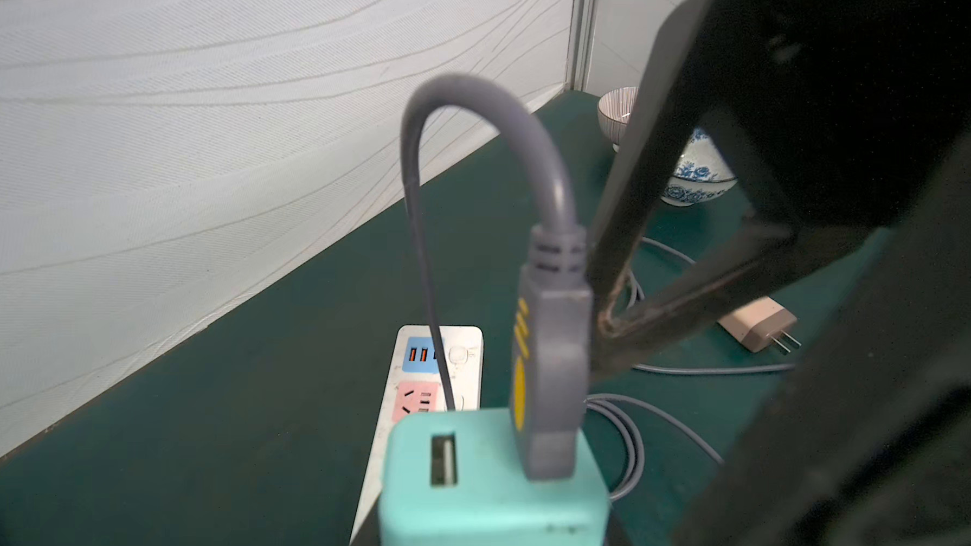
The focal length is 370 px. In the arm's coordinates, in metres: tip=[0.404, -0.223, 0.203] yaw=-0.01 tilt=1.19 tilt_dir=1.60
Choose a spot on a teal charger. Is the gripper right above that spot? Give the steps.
Teal charger: at (488, 525)
Spot straight below the gripper: (468, 510)
Gap right in the image ≈ 0.007 m
Gap up in the image ≈ -0.012 m
Image right, in the arm's axes = (cos(yaw), sin(yaw)) = (cos(-0.01), sin(-0.01)) = (1.000, -0.010)
Image up, in the arm's axes = (-sin(yaw), cos(yaw)) = (0.010, 1.000)
Move = gap right × image right + gap up × image up = 0.007 × (1.000, -0.010) + (-0.012) × (0.010, 1.000) = (0.007, -0.012) m
Goal = tip + move = (0.404, -0.223) + (0.007, -0.012) = (0.411, -0.235) m
Length of the move = √(0.007² + (-0.012)²) = 0.014 m
Lined up (within 0.02 m)? 0.014 < 0.02, so yes
